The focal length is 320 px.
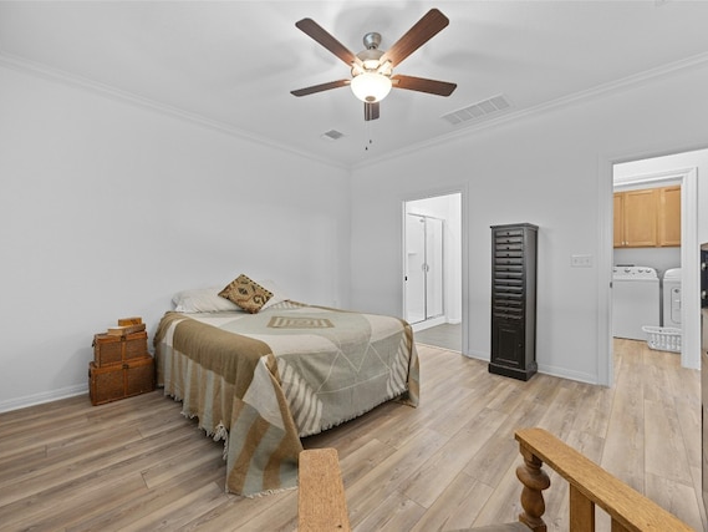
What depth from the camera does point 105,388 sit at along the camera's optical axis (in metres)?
2.52

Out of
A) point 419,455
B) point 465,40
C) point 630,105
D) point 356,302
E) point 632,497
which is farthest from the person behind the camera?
point 356,302

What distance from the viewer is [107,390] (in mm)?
2530

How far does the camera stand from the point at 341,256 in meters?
5.02

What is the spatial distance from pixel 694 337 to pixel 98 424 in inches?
212

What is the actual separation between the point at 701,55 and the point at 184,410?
467cm

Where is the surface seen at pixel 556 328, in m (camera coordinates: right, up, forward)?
(2.01, -0.62, 3.21)

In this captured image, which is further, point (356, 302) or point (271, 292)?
point (356, 302)

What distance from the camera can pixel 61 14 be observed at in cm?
203

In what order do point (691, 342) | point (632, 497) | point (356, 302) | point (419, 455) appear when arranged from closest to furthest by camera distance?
point (632, 497)
point (419, 455)
point (691, 342)
point (356, 302)

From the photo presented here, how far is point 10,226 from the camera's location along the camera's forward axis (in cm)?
242

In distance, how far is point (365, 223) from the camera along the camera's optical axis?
500cm

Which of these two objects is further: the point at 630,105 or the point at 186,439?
the point at 630,105

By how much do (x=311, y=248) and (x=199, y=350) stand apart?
2.60m

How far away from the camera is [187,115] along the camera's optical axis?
3322 mm

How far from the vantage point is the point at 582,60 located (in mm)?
2538

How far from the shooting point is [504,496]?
1.56m

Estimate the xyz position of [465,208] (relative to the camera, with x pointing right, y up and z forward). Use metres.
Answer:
(1.32, 0.68, 3.81)

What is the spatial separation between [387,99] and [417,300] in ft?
11.5

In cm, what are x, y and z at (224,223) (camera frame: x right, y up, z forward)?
(-150, 49, 368)

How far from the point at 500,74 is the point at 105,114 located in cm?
350

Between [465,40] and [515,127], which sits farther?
[515,127]

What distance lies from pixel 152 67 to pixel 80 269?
180 centimetres
